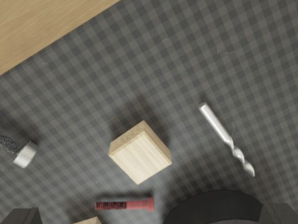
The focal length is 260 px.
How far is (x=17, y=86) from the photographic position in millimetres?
150

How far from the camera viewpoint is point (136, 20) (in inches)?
5.42

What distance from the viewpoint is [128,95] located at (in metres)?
0.15

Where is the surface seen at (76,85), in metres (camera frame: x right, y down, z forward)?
(-0.042, -0.015, 0.151)

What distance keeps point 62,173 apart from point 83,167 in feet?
0.05

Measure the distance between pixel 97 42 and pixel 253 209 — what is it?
0.466 feet

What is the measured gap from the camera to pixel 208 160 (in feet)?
0.58

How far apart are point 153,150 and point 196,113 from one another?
1.40 inches

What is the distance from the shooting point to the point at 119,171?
177mm

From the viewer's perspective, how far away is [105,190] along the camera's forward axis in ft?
0.60

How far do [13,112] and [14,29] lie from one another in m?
0.80

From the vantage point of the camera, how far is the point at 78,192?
0.18 m

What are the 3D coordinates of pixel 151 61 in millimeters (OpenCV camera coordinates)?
(2, -28, 147)

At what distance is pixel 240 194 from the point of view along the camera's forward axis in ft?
0.59

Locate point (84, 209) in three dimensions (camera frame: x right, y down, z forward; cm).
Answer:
(-4.7, 7.1, 18.9)

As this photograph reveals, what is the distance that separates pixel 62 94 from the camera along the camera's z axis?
153 millimetres
